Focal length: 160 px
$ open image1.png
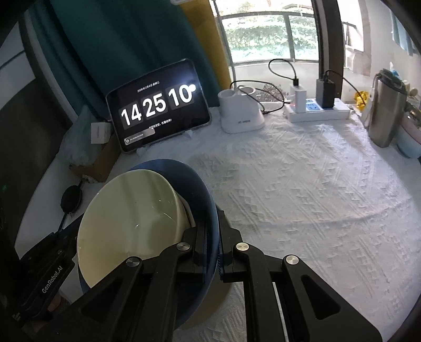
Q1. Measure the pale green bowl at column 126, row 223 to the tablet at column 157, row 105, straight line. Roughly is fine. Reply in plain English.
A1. 12 inches

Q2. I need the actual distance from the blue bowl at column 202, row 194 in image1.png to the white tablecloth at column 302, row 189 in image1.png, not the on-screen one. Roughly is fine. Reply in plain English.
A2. roughly 7 inches

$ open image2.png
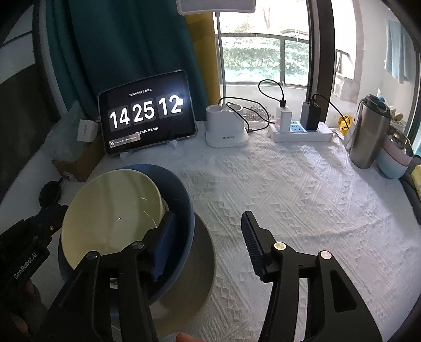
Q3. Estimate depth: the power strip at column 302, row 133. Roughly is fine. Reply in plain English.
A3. About 14 inches.

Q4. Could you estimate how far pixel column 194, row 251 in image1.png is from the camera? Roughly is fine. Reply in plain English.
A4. I'd say 3 inches.

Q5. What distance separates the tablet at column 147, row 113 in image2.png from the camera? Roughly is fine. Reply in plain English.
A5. Roughly 14 inches.

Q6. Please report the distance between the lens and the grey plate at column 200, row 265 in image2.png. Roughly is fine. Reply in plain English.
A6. It's roughly 6 inches from the lens.

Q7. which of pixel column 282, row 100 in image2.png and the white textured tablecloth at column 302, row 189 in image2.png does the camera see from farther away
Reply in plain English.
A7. Pixel column 282, row 100 in image2.png is further.

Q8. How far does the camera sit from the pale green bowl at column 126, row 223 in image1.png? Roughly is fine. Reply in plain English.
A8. About 6 inches.

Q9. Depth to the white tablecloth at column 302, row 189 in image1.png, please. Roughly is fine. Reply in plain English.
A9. Depth: 9 inches.

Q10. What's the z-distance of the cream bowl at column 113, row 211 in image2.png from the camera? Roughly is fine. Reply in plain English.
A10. The camera is 6 inches from the cream bowl at column 113, row 211 in image2.png.

